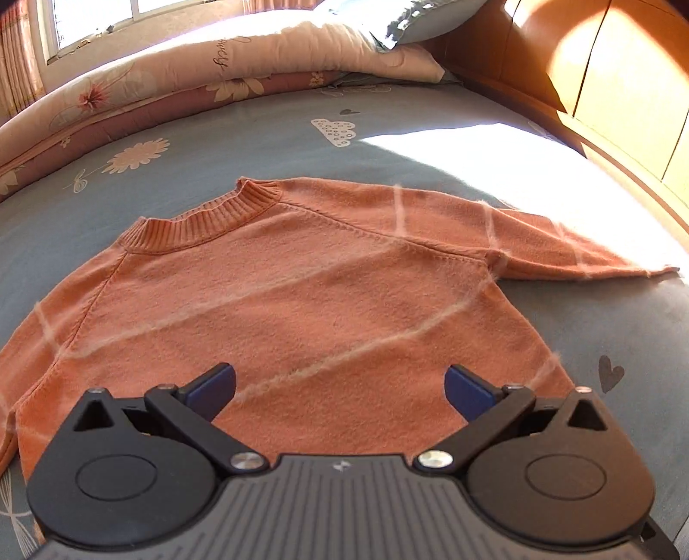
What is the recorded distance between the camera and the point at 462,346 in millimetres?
235

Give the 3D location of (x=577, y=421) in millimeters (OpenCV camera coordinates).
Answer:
(71, 39, 70)

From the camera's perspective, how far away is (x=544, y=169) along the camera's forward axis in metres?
0.450

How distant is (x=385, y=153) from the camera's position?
1.475ft

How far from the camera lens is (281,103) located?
0.640 meters

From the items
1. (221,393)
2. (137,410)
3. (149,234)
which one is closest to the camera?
(137,410)

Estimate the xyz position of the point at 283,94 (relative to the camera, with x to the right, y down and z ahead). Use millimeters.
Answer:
(-144, -499, 697)

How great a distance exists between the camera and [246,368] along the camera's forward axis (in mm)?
226

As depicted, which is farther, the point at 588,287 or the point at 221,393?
the point at 588,287

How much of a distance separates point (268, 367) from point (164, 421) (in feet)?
0.510

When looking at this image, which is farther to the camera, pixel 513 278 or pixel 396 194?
pixel 396 194

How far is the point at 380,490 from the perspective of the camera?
0.162 feet

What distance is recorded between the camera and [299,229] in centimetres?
32.3

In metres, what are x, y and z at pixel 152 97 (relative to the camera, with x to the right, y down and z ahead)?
(-0.446, -0.458, 0.560)

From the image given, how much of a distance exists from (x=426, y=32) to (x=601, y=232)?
67.9cm

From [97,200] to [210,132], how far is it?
10.11 inches

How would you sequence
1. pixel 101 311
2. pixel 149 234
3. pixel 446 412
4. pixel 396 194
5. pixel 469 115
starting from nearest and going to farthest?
pixel 446 412 → pixel 101 311 → pixel 149 234 → pixel 396 194 → pixel 469 115

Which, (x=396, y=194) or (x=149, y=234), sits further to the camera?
(x=396, y=194)

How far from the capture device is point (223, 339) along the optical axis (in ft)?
0.794

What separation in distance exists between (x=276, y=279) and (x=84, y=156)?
732 millimetres

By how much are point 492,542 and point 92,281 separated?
1.294 ft

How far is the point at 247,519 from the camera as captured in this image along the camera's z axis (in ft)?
0.135

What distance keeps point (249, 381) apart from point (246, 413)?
24 millimetres
